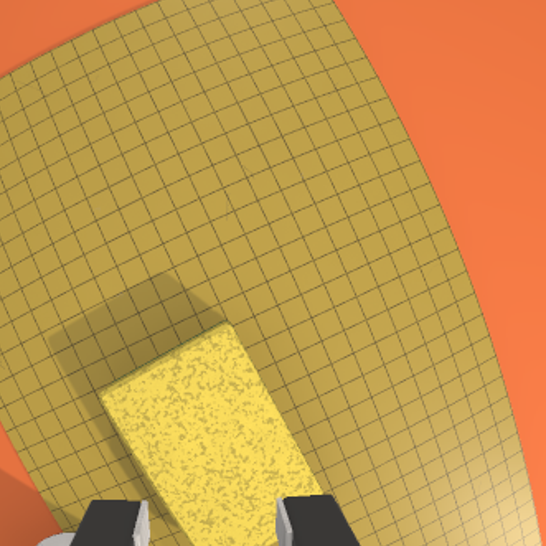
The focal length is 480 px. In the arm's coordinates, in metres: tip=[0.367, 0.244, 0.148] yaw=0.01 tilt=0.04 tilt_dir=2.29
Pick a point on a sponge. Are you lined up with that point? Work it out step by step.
Sponge: at (211, 442)
Where the gripper would land: (214, 424)
Error right in the image ≈ -0.001 m
Error up in the image ≈ -0.008 m
Image right, in the arm's axes = (cos(yaw), sin(yaw)) = (cos(0.01), sin(0.01)) = (1.000, 0.010)
Image up, in the arm's axes = (-sin(yaw), cos(yaw)) = (-0.010, 1.000)
Move = error right · image right + error up · image up = -0.001 · (1.000, 0.010) + (-0.008) · (-0.010, 1.000) = (-0.001, -0.008) m
Goal = tip + move = (0.367, 0.244) + (-0.001, -0.008) = (0.366, 0.236) m
Distance to move = √((-0.001)² + (-0.008)²) = 0.008 m
Lined up (within 0.02 m)? 0.008 < 0.02, so yes
